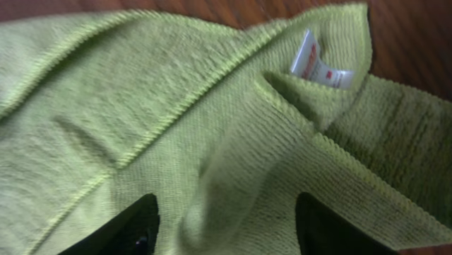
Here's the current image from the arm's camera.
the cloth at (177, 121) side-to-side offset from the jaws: 25 millimeters left
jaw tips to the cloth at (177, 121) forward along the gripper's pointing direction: 40 millimeters
